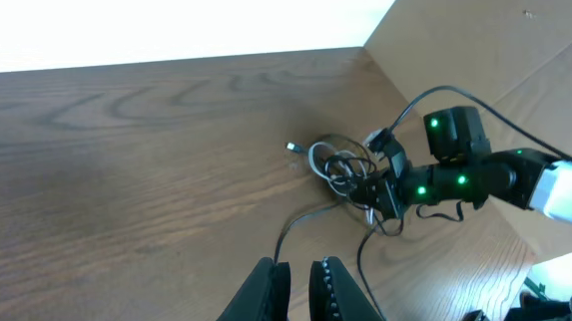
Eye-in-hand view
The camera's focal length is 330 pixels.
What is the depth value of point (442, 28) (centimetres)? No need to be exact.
Roughly 85 cm.

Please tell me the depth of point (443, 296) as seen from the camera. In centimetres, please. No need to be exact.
Maybe 62 cm.

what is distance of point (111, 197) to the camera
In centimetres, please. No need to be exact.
47 cm from the camera.

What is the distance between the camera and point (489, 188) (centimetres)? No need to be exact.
I'd say 38 cm.

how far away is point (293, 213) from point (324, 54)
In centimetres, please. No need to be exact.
Around 54 cm, point to point.

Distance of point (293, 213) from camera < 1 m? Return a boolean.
True

